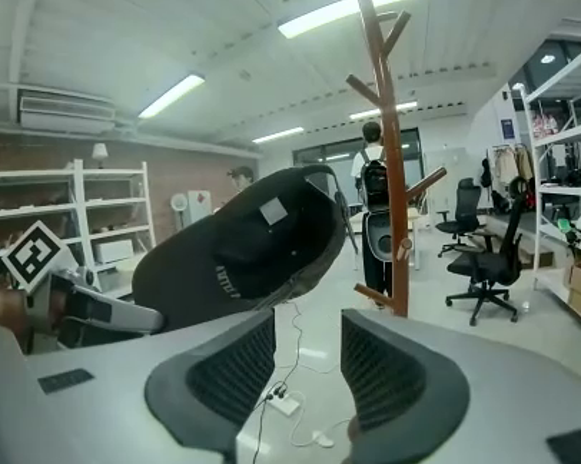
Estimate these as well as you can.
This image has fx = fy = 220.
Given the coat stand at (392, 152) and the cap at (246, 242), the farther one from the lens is the coat stand.
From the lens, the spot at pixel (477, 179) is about 12 feet away.
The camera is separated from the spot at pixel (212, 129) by 14 feet.
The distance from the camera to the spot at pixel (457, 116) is 12 feet.
